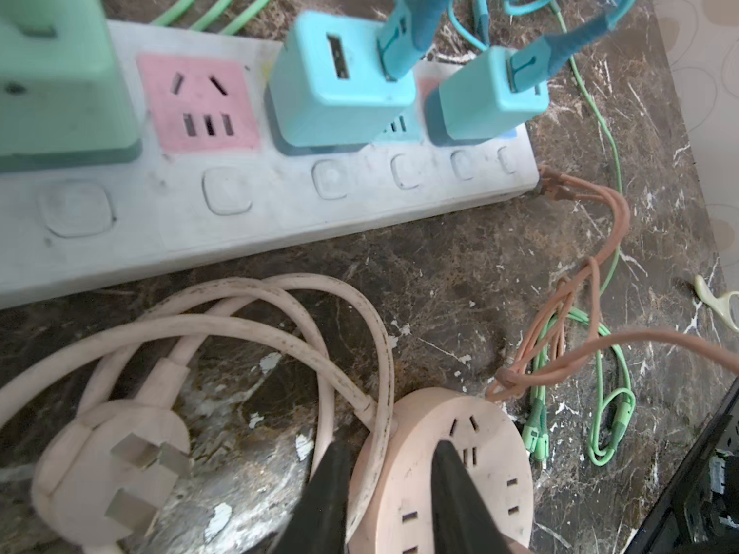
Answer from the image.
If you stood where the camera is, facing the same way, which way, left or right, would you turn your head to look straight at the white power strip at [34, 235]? left
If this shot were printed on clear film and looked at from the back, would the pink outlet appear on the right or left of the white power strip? left
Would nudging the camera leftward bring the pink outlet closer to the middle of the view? yes
